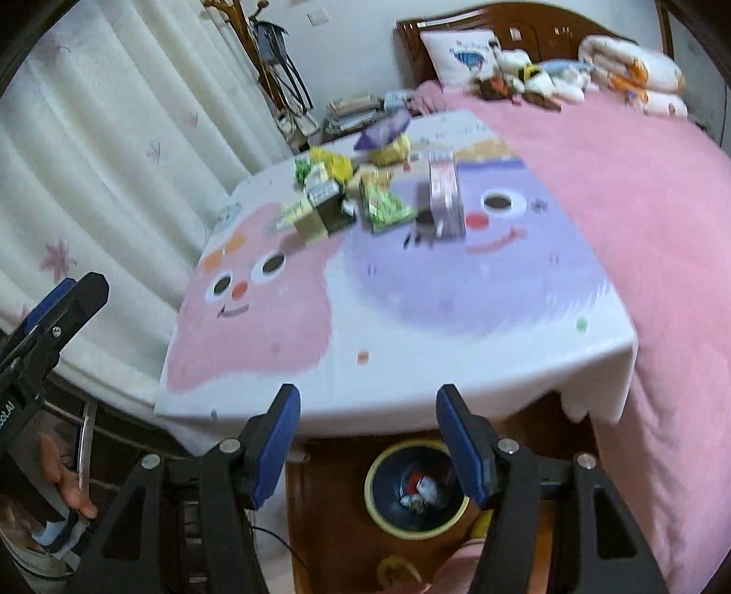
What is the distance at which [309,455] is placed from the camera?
0.831m

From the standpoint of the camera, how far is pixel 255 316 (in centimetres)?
38.1

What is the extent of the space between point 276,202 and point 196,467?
573 mm

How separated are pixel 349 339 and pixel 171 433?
38.6 centimetres

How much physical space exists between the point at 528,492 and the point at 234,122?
3.275 feet

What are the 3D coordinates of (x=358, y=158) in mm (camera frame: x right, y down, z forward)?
(-15, -295, 557)

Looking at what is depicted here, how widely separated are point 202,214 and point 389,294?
552mm

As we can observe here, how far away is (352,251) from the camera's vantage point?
15.22 inches

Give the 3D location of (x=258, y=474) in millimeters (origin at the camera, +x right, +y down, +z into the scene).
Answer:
(-31, 49, 65)

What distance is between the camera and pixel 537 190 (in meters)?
0.345

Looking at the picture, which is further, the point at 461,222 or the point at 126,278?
the point at 126,278

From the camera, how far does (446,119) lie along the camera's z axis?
1.863 ft

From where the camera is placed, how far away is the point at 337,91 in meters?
1.279

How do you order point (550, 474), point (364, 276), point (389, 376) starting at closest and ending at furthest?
point (550, 474) < point (389, 376) < point (364, 276)

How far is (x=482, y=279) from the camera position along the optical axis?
0.967 feet

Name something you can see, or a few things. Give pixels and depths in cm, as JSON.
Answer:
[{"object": "bin", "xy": [415, 489], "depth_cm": 67.8}]

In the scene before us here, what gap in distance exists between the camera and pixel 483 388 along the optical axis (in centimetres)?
23.6

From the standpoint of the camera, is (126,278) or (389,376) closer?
(389,376)
